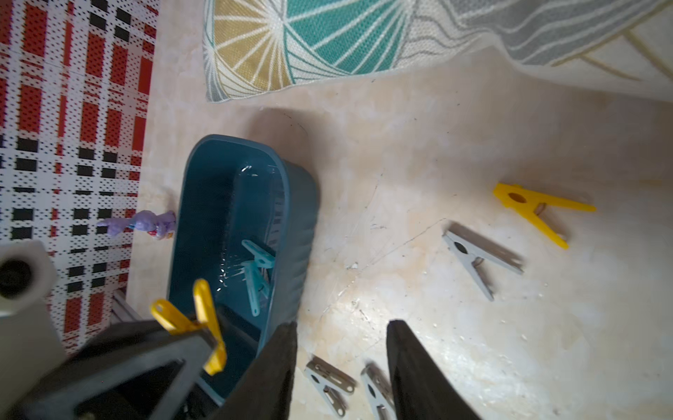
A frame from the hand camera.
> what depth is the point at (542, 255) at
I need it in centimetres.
16.7 cm
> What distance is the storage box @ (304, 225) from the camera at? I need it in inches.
9.0 in
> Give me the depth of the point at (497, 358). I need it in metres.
0.179 m
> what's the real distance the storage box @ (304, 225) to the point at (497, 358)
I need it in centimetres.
18.5 cm
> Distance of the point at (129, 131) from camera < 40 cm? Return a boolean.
False
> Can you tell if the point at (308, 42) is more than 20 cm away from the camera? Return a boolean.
False
